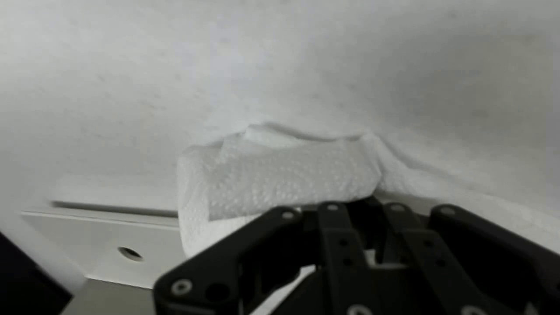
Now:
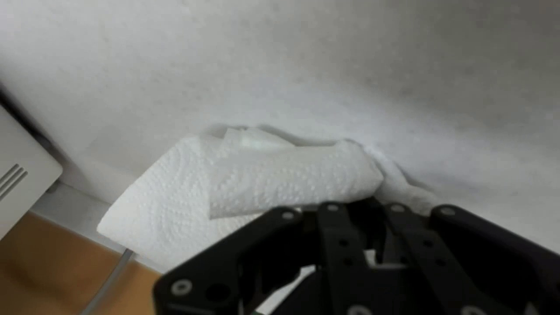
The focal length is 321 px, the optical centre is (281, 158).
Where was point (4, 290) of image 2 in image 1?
out of view
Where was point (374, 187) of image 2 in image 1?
moved
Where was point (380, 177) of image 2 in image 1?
moved
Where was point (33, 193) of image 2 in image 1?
out of view
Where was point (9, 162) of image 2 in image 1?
out of view
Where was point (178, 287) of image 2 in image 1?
on the gripper
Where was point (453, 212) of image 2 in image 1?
on the gripper
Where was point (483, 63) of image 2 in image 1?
out of view
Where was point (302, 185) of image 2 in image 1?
moved
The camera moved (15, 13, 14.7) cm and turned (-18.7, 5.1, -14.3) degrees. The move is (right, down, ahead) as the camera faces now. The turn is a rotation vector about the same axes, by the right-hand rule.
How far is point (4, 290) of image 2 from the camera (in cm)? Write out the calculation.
Match in image 1: out of view, so can't triangulate
Estimated depth ≈ 38.0 cm
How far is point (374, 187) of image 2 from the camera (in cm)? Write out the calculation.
Match in image 1: it moved, so can't triangulate
Estimated depth ≈ 14.2 cm
